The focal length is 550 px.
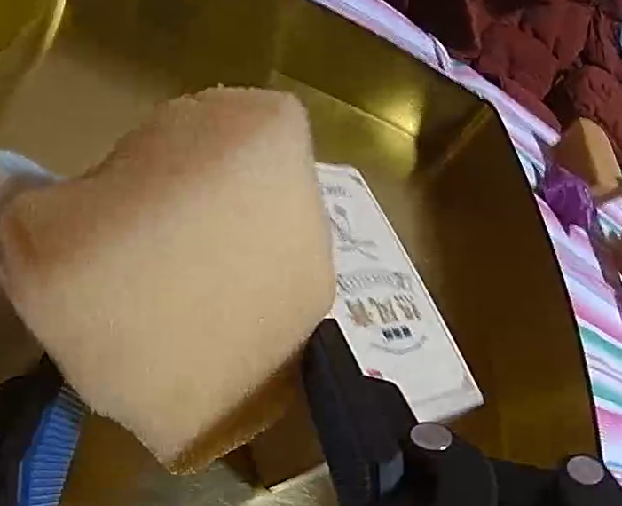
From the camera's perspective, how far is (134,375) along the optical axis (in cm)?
8.6

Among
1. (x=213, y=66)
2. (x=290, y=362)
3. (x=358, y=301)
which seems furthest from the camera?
(x=213, y=66)

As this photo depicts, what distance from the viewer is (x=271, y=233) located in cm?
9.5

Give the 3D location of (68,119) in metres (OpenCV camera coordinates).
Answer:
(-0.103, -0.057, 0.212)

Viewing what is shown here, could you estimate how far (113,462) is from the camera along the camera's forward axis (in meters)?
0.15

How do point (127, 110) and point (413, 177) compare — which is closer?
point (127, 110)

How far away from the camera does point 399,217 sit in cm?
29.8

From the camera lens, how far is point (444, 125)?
13.38 inches

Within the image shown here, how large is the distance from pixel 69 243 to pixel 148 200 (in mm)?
14

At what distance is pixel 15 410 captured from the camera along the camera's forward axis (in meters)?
0.08

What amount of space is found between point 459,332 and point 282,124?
0.667 feet

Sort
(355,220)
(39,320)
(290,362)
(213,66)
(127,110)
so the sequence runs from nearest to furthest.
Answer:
1. (39,320)
2. (290,362)
3. (355,220)
4. (127,110)
5. (213,66)

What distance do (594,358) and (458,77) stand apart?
291 mm

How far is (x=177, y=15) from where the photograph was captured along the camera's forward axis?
0.919 feet

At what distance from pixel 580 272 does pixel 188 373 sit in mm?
390

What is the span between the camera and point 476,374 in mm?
256

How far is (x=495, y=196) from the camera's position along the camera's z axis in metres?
0.30

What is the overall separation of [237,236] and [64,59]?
0.20 metres

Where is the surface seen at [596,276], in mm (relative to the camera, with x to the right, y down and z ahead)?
(245, 26, 419)

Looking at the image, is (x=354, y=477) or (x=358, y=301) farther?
(x=358, y=301)

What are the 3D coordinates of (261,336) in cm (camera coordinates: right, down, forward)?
(-0.9, 1.5, 9.9)

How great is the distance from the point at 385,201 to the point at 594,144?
30.3 cm

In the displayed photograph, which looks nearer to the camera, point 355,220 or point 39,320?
point 39,320
